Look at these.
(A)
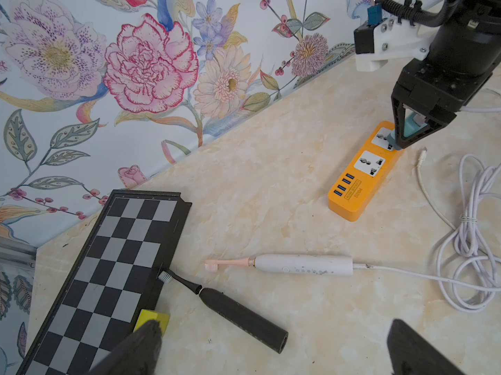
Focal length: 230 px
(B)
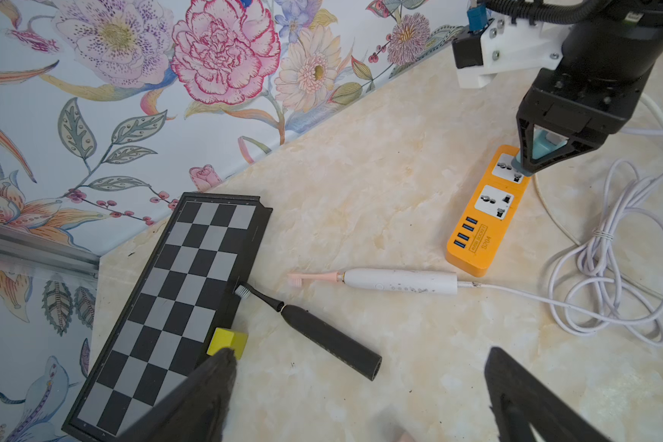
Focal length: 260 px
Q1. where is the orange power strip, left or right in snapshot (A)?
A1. right

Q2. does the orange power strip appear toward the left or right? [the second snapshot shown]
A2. right

